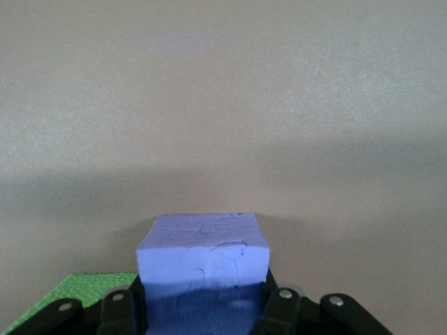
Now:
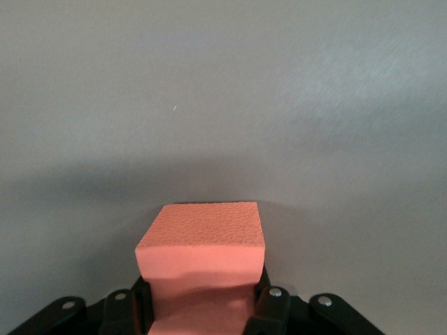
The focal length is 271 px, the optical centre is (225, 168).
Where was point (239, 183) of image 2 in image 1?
[268, 41]
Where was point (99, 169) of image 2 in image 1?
[116, 11]
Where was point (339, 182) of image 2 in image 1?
[370, 50]
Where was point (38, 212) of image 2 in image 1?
[37, 55]
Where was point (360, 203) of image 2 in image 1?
[389, 75]
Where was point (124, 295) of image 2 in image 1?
on the gripper
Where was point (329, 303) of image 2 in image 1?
on the gripper
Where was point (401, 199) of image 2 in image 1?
[428, 75]
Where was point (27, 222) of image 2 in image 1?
[22, 65]
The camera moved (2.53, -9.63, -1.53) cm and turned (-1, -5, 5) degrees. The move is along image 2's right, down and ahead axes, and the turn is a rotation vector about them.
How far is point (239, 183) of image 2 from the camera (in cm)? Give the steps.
Same point in image 1: (268, 41)
Lens distortion: small
Without the rotation = (268, 41) rotated by (1, 5, -5) degrees = (281, 29)
Shift in y = 29 - 183 = -154 px
Pixels from centre = 29 - 168 = -139 px
Depth = (focal length · move down - pixels from centre · move ahead) / shift = (271 · (-9.63) - (-139) · (-1.53)) / (-154) = (-2609.73 - 212.67) / (-154) = -2822.4 / (-154) = 18.3 cm
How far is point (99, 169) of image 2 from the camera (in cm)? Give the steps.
Same point in image 1: (116, 11)
Lens distortion: small
Without the rotation = (116, 11) rotated by (1, 5, -5) degrees = (129, 19)
Shift in y = 19 - 169 = -150 px
Pixels from centre = 19 - 168 = -149 px
Depth = (focal length · move down - pixels from centre · move ahead) / shift = (271 · (-9.63) - (-149) · (-1.53)) / (-150) = (-2609.73 - 227.97) / (-150) = -2837.7 / (-150) = 18.9 cm
